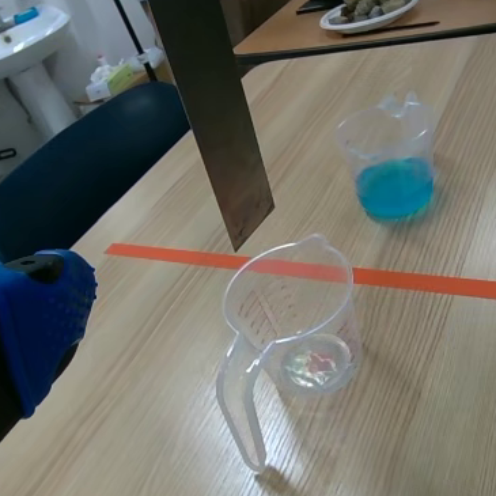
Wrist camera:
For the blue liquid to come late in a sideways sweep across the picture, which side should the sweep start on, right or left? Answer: Left
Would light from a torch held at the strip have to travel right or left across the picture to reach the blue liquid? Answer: Left
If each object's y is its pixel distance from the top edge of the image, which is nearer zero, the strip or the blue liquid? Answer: The blue liquid
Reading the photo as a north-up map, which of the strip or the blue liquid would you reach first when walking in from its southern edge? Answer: The strip
